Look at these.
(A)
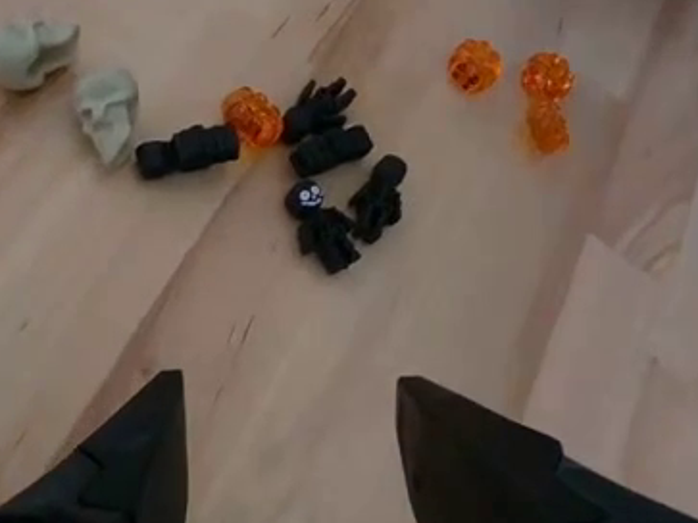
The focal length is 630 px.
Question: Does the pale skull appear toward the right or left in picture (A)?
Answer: left

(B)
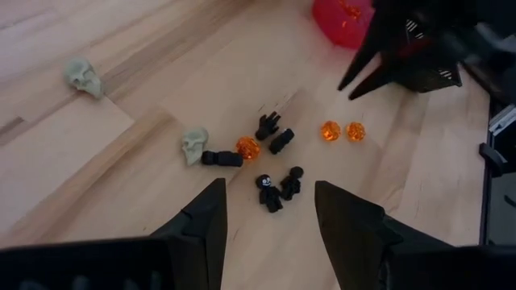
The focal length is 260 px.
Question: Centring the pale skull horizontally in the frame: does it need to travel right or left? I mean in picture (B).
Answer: right

